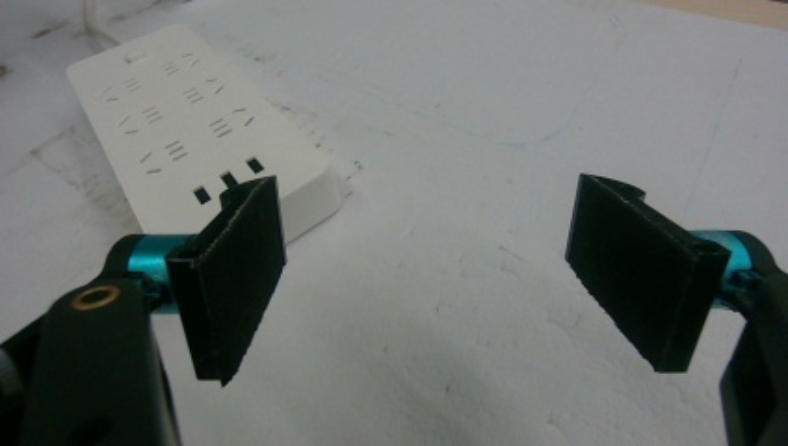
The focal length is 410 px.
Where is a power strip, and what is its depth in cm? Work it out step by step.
Position in the image: (196, 136)
Endpoints: (121, 181), (273, 107)
Apparent span = √((273 − 121)² + (181 − 107)²) = 169 px
Actual span ≈ 8.4 cm
Distance from the camera = focal length × actual span ÷ apparent span = 410 × 8.4 ÷ 169 = 20.4 cm
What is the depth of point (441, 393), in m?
0.152
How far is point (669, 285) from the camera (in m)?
0.074
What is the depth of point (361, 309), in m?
0.176
